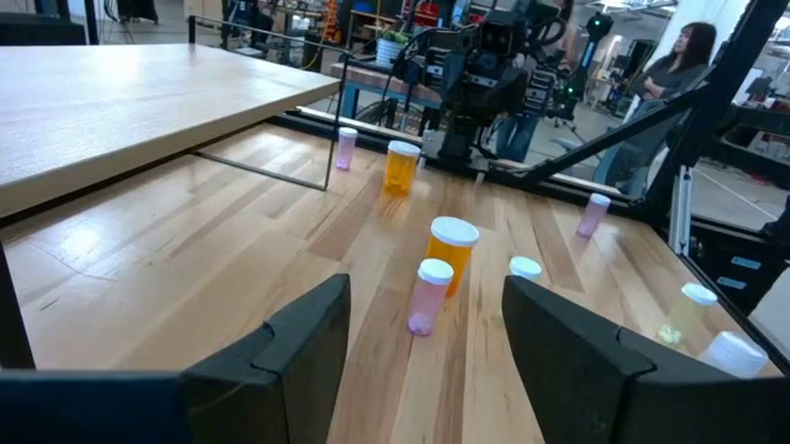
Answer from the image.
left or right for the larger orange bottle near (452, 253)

Right for the larger orange bottle near (452, 253).

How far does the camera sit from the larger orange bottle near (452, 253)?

I'd say 34.6 centimetres.

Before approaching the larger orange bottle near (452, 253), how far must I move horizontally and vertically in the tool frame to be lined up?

You'd move 3.6 centimetres right and 8.5 centimetres down.

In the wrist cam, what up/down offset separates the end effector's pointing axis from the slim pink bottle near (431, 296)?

Should be 10.3 centimetres down.

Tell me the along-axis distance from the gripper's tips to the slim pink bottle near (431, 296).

Looks like 17.9 centimetres.

